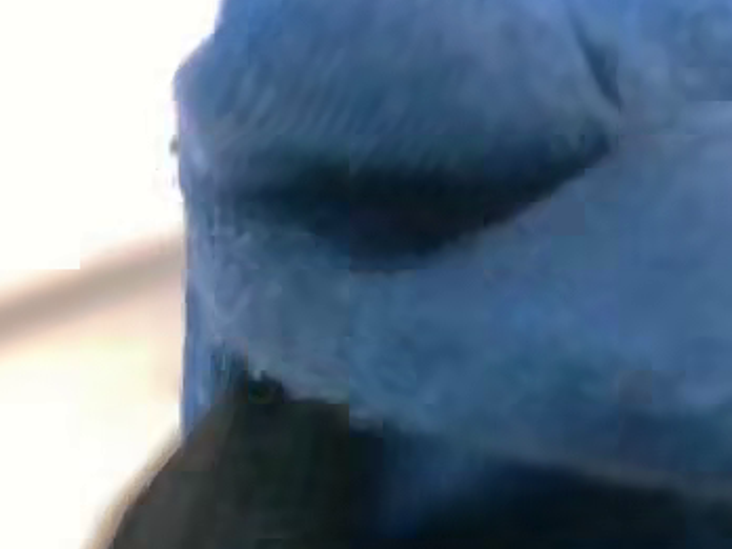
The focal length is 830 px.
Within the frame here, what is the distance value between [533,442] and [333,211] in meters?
0.023

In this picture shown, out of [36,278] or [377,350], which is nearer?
[377,350]

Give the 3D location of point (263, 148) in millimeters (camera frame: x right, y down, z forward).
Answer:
(-8, -10, 64)

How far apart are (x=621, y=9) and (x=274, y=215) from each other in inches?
1.20

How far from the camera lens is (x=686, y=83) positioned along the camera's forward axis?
6.0 centimetres

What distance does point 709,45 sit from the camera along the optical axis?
6.0 cm

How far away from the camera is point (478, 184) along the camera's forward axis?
60mm

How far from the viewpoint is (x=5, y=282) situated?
0.112 meters

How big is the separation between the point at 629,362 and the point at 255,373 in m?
0.029

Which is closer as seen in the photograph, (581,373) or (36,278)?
(581,373)

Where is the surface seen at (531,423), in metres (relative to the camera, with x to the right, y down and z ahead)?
(0.011, 0.010, 0.053)

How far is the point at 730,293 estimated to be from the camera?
0.050 metres

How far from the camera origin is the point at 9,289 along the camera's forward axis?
0.112 metres

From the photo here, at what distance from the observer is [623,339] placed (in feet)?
0.165

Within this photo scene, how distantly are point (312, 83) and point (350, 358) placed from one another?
2.0 centimetres

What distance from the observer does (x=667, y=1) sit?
0.059 metres
